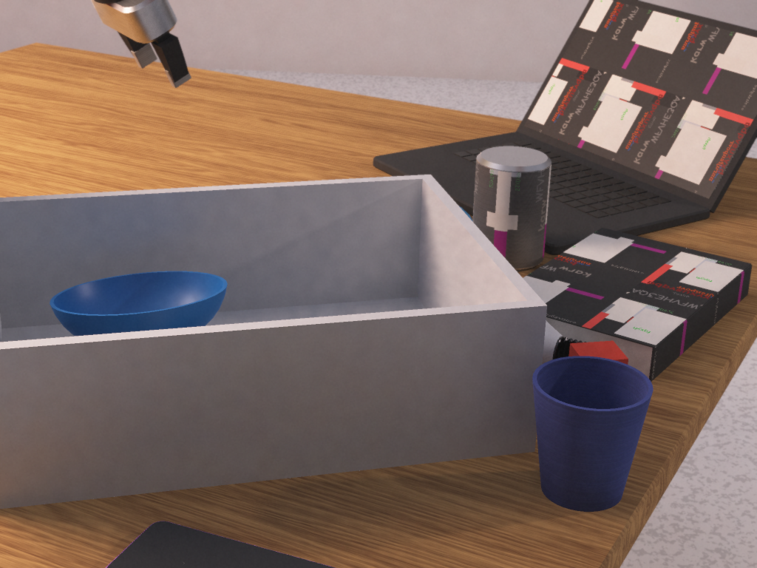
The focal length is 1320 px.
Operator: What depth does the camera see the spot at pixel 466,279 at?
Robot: 1.091m
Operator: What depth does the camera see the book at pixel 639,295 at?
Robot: 1.187m
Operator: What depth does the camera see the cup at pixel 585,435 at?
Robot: 0.883m
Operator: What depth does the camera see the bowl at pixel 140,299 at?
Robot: 1.114m
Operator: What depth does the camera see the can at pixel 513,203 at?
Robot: 1.282m
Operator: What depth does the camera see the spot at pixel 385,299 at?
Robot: 1.237m
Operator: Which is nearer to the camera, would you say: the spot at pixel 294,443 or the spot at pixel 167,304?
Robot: the spot at pixel 294,443
